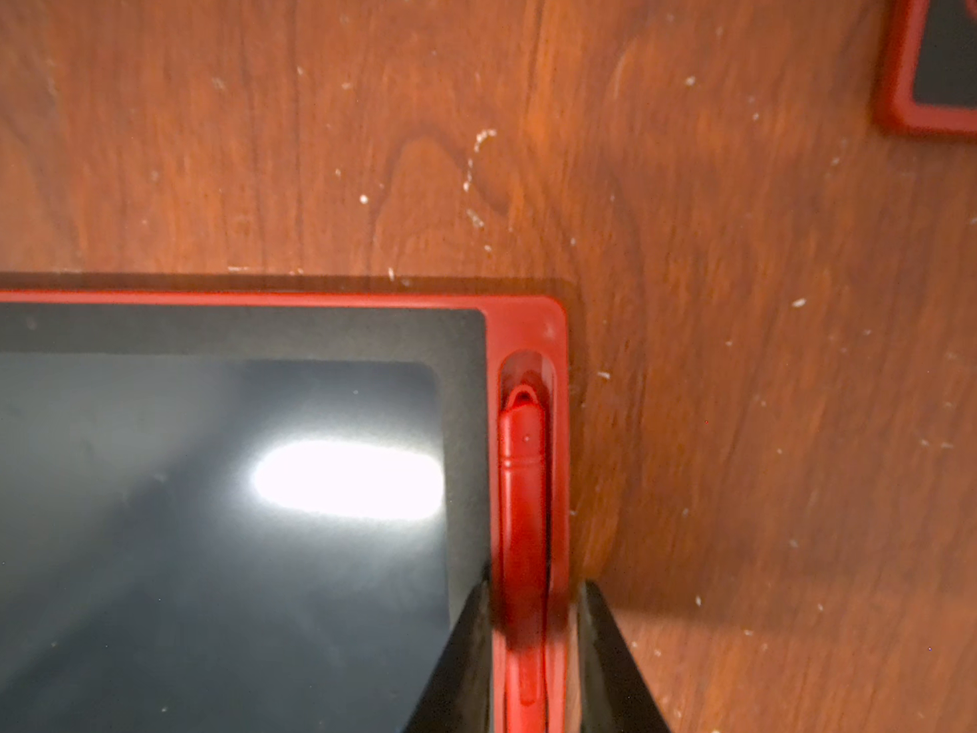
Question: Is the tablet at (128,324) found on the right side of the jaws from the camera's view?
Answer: no

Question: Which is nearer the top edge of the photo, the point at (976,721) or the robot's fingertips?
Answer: the robot's fingertips

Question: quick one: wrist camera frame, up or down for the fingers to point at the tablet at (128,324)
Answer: up

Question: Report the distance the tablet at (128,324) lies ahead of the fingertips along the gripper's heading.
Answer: 1.7cm

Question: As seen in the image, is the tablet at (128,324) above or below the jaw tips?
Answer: above

